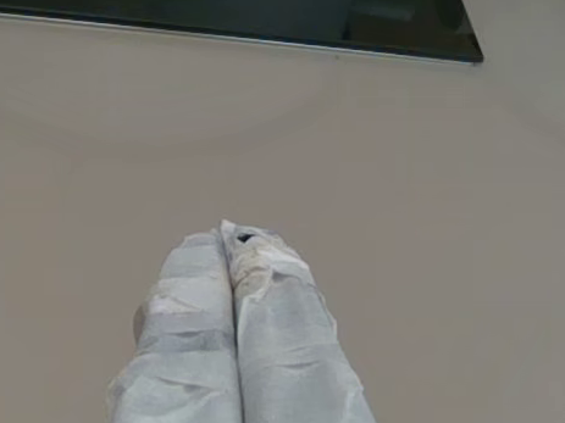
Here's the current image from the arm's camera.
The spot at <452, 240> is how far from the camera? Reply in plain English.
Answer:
Approximately 35.4 cm.
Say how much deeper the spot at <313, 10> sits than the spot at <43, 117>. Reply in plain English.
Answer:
Something like 9.8 cm.
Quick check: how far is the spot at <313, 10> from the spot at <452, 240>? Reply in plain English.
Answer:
About 17.8 cm apart.
